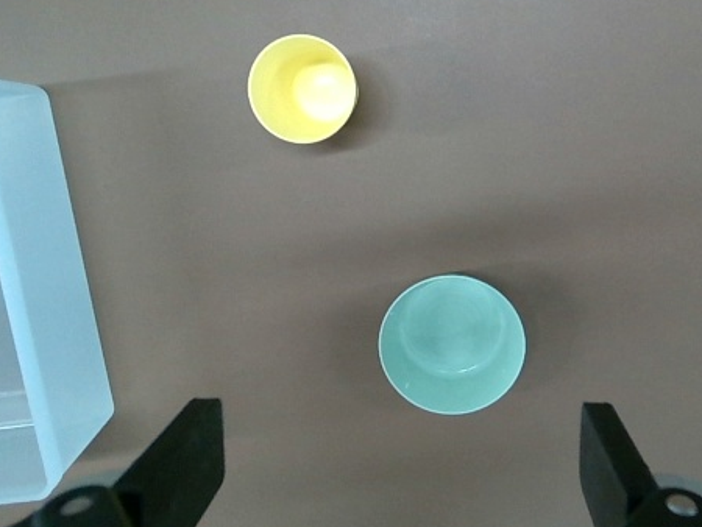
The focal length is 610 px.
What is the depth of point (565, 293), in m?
0.534
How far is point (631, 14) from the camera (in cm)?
49.0
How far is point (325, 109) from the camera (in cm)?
49.6
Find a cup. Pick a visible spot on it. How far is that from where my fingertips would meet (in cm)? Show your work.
Where the fingertips would meet: at (405, 411), depth ≈ 16.4 cm
Cup: at (450, 331), depth ≈ 53.9 cm
Forward = object depth - fingertip depth = 53.9 - 16.4 = 37.5 cm
Right of the fingertips ≈ 1.6 cm
Down from the fingertips ≈ 7.0 cm
Distance = √(forward² + right² + down²) = √(37.5² + 1.6² + 7.0²) = 38.2 cm
